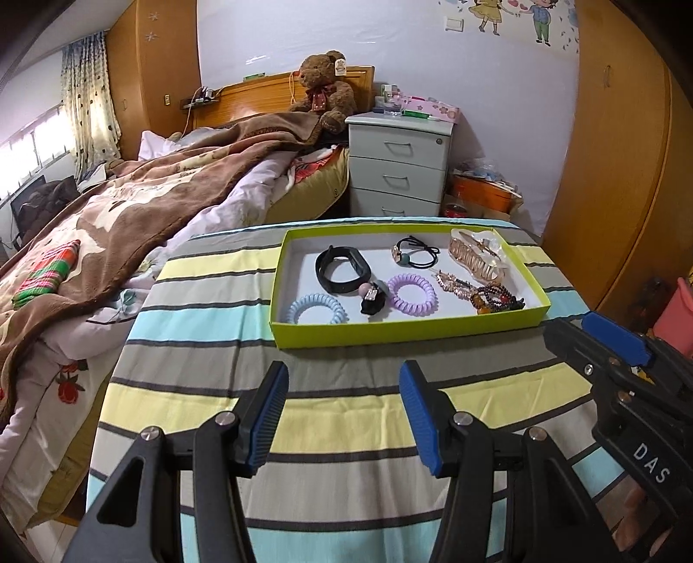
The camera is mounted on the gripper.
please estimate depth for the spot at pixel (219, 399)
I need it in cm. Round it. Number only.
19
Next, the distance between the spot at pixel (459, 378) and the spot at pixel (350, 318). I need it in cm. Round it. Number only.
11
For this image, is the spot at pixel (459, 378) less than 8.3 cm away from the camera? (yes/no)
no
